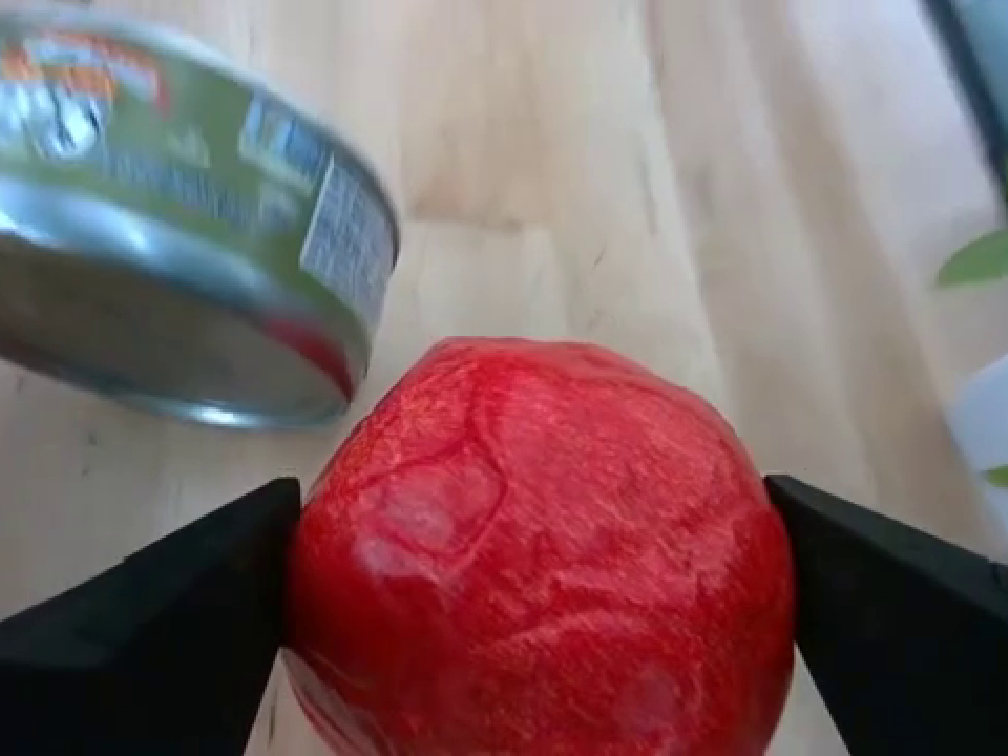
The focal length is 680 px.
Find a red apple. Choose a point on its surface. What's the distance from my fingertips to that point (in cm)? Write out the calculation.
Where the fingertips would meet: pixel (537, 503), depth ≈ 11.0 cm
Red apple: pixel (544, 557), depth ≈ 7.7 cm
Forward = object depth − fingertip depth = 7.7 − 11.0 = -3.3 cm
Right of the fingertips ≈ -0.2 cm
Down from the fingertips ≈ 0.1 cm
Distance = √(forward² + right² + down²) = √((-3.3)² + (-0.2)² + 0.1²) = 3.3 cm
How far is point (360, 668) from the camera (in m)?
0.08
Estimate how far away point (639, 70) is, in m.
0.24
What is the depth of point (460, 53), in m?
0.22
